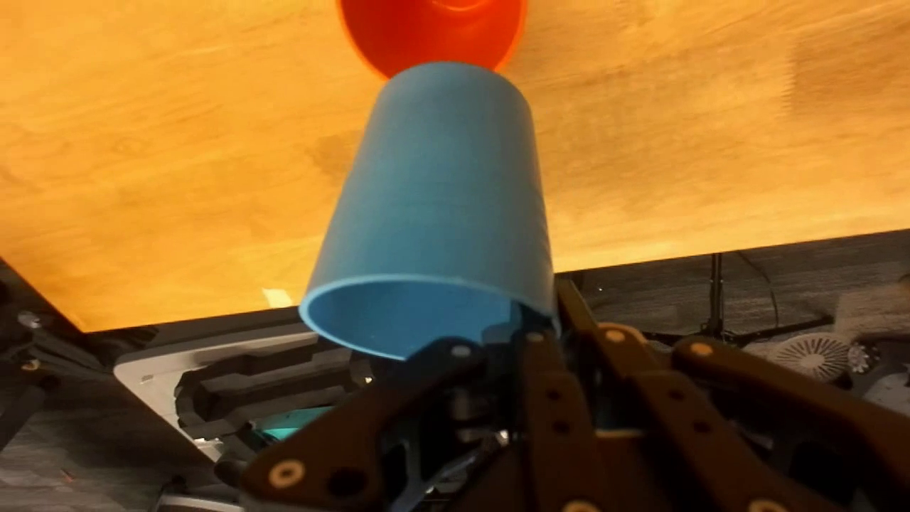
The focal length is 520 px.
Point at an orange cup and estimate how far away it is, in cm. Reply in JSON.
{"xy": [406, 33], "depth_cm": 26.2}
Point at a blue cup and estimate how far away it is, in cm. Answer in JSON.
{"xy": [434, 264], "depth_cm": 12.7}
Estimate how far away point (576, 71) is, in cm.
30.1
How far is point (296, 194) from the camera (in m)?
0.392
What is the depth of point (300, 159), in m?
0.371
